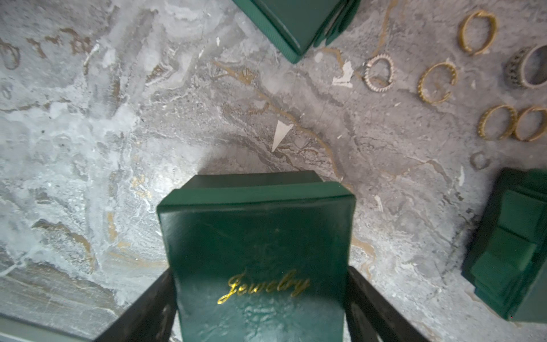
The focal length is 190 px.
Point (176, 203) is at a depth of 7.9 cm.
The 3D distance between point (352, 244) and point (176, 203) comes to 12.9 cm.
The real-world distance between point (384, 149) and point (272, 162) is approximately 7.4 cm.
The picture puts point (272, 162) at a depth of 12.9 cm.
Of the pair point (351, 95) and point (352, 244), the one farther out is point (352, 244).
From where the picture was taken, point (77, 152) is about 12.9 cm away.
By my estimate, point (371, 62) is 11.0 cm from the camera.
